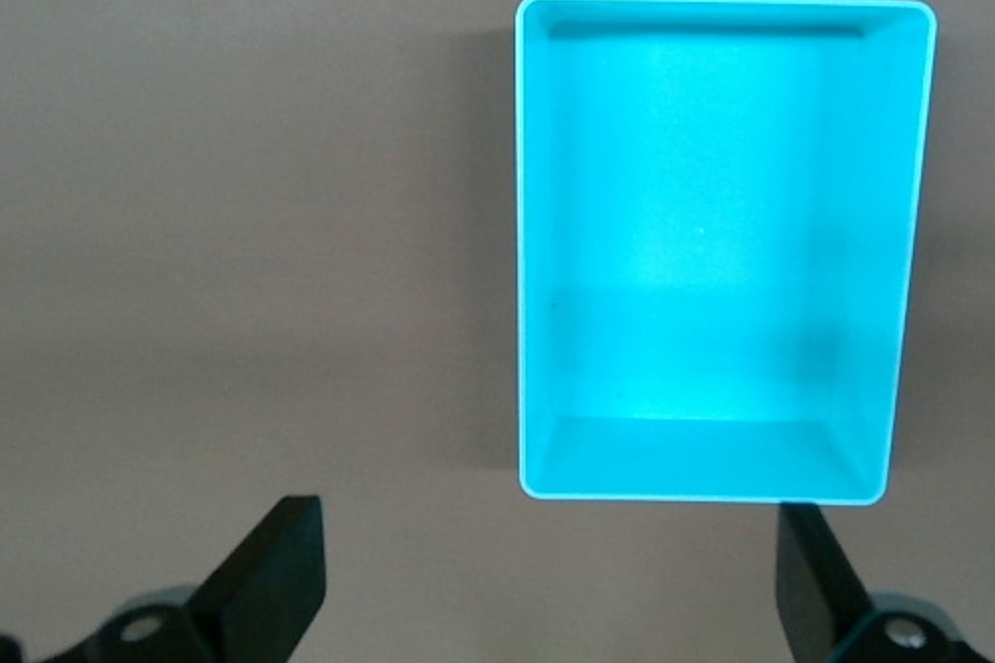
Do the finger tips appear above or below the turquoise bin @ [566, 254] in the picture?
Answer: below
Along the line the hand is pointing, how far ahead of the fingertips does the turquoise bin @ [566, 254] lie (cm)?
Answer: 39.3 centimeters
